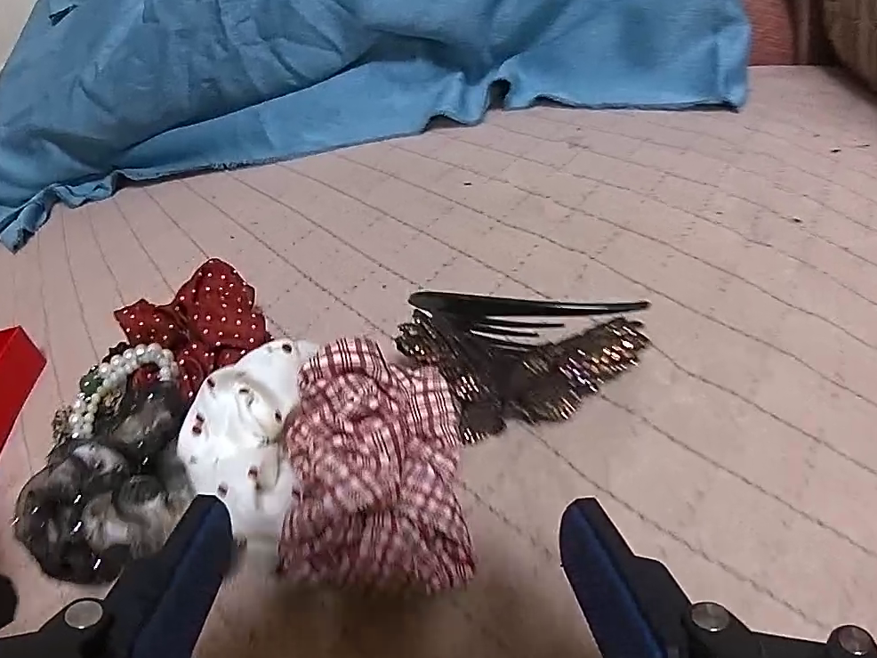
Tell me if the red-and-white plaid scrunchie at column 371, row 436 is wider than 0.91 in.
yep
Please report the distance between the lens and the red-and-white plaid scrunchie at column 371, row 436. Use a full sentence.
The camera is separated from the red-and-white plaid scrunchie at column 371, row 436 by 16.0 cm.
